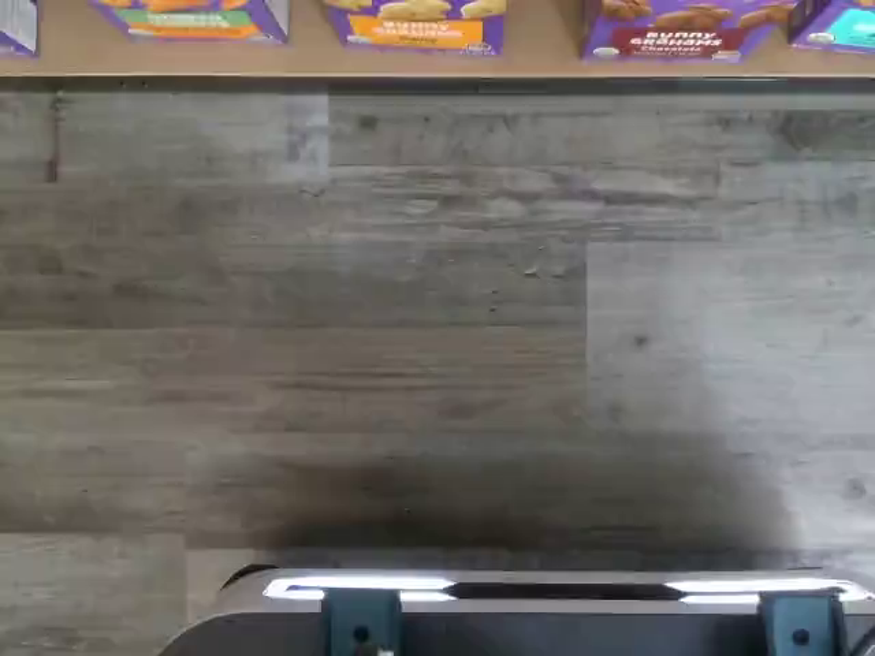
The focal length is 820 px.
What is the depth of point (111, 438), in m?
0.812
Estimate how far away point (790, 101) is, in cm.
79.0
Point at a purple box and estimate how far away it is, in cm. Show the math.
Location: (666, 30)
Endpoints: (587, 31), (770, 31)
Apparent size = 770 - 587 = 183 px
Real size ~ 13.9 cm
Distance = focal length * real size / apparent size = 820 * 13.9 / 183 = 62.3 cm
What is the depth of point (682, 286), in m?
0.794
